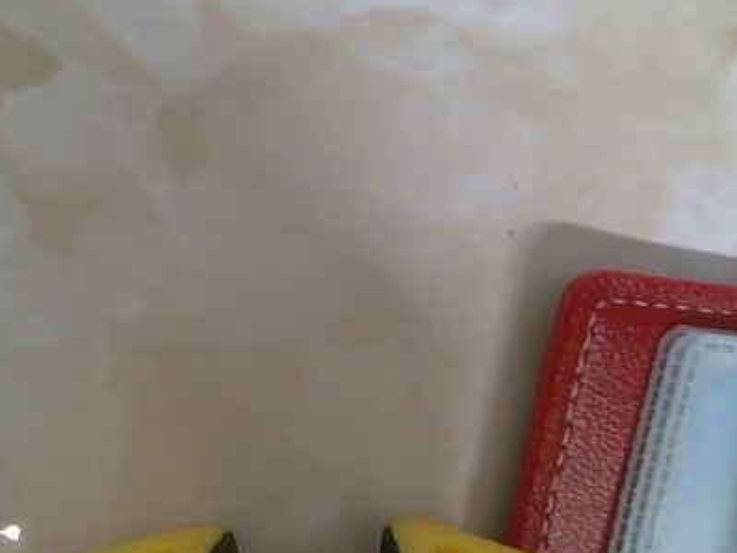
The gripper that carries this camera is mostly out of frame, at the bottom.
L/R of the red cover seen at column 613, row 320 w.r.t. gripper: right
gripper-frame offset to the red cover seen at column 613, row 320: right by 37 mm, up by 30 mm, forward by 8 mm
